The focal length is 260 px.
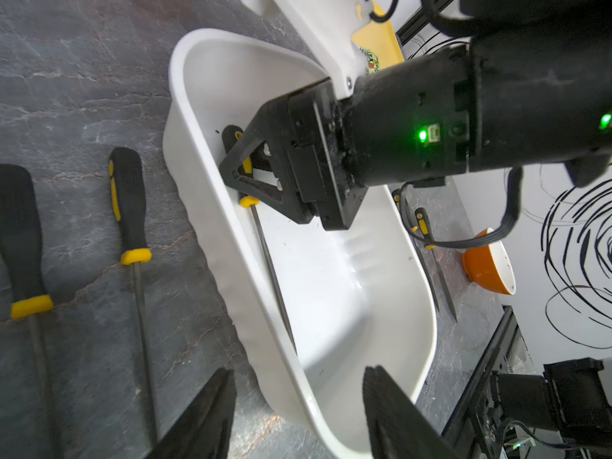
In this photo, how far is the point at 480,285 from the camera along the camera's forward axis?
0.48 metres

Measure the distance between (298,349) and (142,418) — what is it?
10.3cm

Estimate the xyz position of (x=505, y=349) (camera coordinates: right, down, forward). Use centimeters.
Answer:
(37.6, 21.2, 49.3)

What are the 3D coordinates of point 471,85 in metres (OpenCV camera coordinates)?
(0.064, -0.052, 0.102)

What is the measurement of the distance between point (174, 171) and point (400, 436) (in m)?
0.17

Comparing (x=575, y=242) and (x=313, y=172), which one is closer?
(x=313, y=172)

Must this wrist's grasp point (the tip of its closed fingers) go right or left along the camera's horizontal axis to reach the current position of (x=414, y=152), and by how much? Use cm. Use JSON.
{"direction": "right", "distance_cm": 5.2}

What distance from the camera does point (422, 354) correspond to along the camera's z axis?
0.20 m

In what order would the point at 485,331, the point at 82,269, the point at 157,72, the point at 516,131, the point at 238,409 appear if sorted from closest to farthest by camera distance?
the point at 516,131 < the point at 82,269 < the point at 238,409 < the point at 157,72 < the point at 485,331

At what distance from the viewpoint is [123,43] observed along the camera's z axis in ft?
0.58

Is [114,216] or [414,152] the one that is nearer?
[414,152]

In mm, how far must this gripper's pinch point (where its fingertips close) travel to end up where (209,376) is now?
85

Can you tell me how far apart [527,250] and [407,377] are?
24.04 inches

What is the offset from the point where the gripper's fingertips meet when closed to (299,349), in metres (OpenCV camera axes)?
(-0.002, 0.034, 0.100)

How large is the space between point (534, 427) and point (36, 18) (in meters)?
0.63

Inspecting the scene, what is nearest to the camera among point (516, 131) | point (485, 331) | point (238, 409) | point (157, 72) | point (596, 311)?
point (516, 131)

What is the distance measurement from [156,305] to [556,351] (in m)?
0.82

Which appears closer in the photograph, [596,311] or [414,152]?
[414,152]

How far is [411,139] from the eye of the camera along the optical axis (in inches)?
4.60

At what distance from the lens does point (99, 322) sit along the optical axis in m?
0.12

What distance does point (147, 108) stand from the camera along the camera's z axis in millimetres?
175

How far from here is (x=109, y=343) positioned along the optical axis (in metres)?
0.12

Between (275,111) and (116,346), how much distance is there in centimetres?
13.5

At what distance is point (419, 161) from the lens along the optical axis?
0.12m

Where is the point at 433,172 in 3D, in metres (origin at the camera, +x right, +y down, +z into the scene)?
(0.060, -0.025, 0.123)

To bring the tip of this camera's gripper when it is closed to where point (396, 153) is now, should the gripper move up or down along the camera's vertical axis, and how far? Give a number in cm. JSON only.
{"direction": "up", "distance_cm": 8.5}

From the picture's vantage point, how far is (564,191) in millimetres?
561
